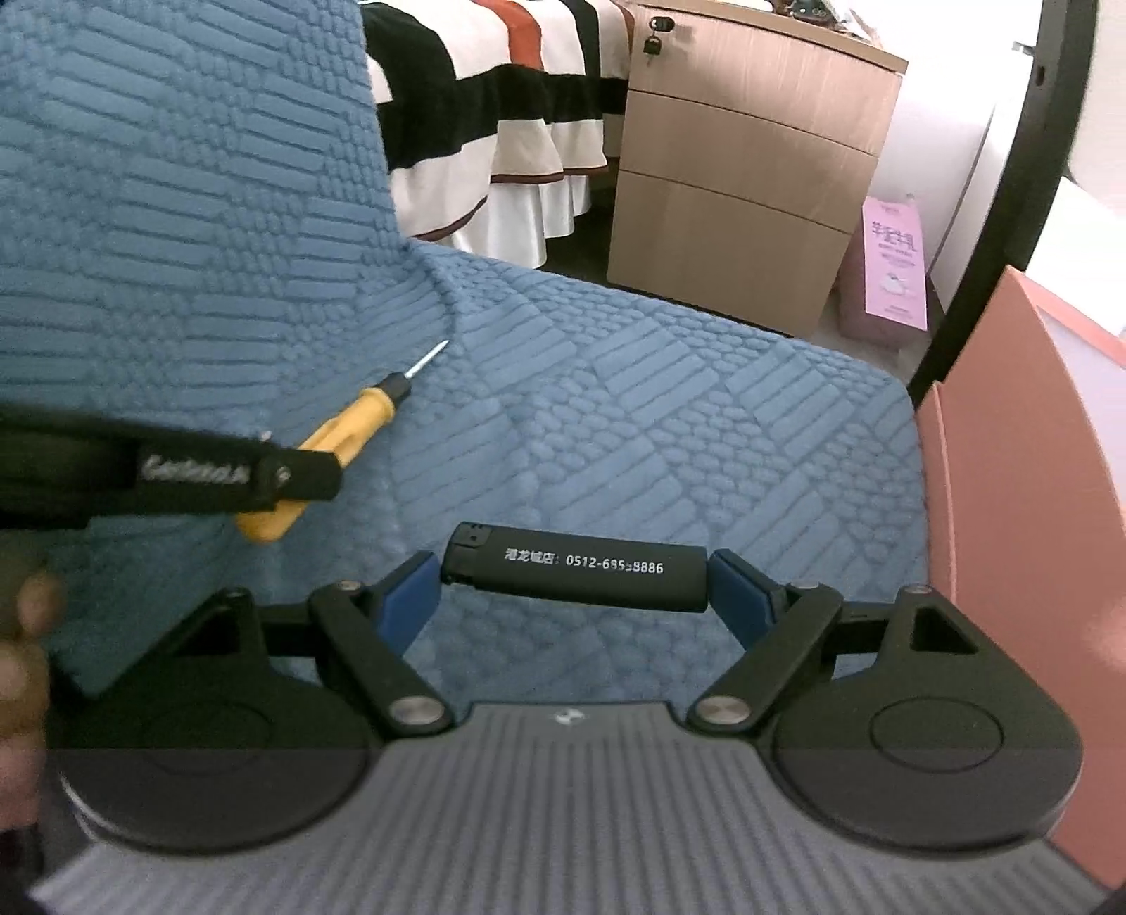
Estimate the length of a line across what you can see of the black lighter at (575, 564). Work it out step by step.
Physical size ~ 2.0 cm
Opposite edges: (572, 603), (579, 535)
Size in the image = sqrt((579 - 572)**2 + (603 - 535)**2) = 68 px
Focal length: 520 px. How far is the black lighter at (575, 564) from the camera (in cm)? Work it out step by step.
Depth = focal length * physical size / size in the image = 520 * 2.0 / 68 = 15.3 cm
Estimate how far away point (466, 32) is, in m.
0.42
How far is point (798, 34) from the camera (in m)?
0.53
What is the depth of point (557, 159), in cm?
60.4
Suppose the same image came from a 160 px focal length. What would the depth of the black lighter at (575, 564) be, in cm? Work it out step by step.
Depth = focal length * physical size / size in the image = 160 * 2.0 / 68 = 4.7 cm
